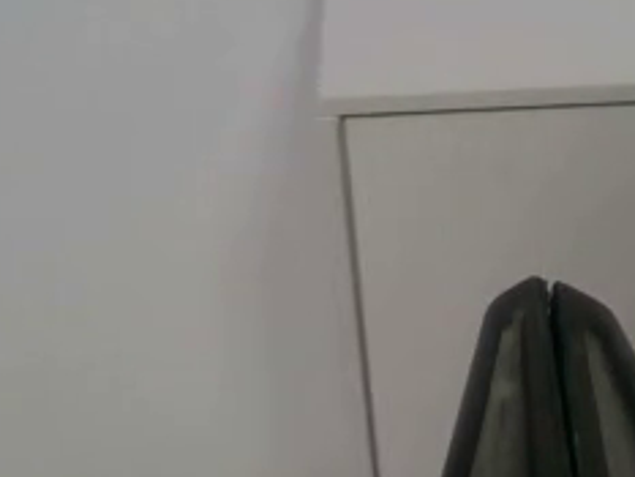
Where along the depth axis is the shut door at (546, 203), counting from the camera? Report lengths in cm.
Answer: Roughly 50.8 cm
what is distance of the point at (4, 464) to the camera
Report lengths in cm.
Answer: Roughly 104.0 cm
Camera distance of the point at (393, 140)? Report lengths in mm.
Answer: Roughly 488 mm
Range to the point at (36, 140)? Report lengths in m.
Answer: Roughly 0.814 m
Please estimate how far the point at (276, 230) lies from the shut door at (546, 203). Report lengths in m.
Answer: Roughly 0.378 m
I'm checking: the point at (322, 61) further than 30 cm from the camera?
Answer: Yes
